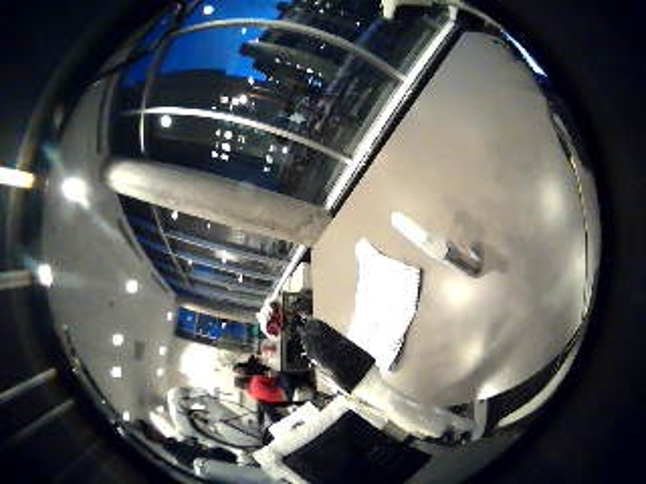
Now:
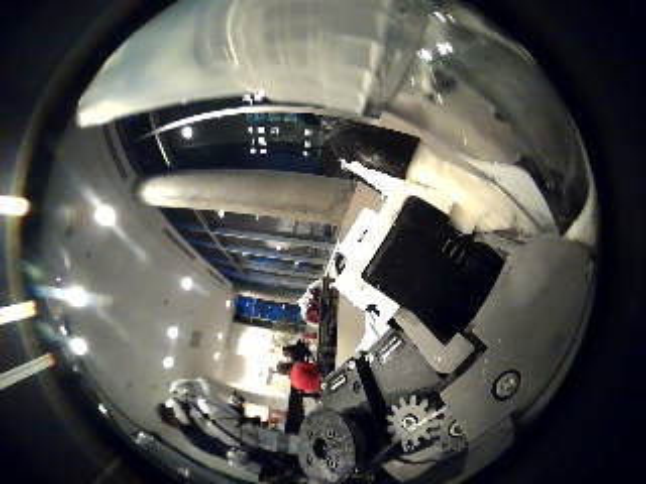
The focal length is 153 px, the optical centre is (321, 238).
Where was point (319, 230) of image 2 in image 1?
[272, 246]
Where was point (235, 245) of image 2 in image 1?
[183, 251]
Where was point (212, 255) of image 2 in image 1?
[159, 258]
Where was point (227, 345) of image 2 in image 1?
[169, 361]
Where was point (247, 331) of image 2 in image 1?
[190, 347]
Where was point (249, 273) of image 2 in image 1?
[194, 283]
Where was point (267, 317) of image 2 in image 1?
[208, 334]
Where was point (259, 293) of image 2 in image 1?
[201, 307]
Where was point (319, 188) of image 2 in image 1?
[287, 208]
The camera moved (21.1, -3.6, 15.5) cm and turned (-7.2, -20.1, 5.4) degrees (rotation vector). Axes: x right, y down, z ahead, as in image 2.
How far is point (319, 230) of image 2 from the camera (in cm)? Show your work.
Match in image 1: (272, 246)
Lens distortion: small
With the camera's turn undone = (272, 246) rotated by (7.2, 20.1, -5.4) degrees = (327, 229)
Parallax in x = 327 - 319 = 8 px, too small to triangulate
Depth ≈ 416.3 cm
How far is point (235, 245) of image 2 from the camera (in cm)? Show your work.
Match in image 1: (183, 251)
Lens distortion: too large to triangulate
Depth ≈ 438.2 cm
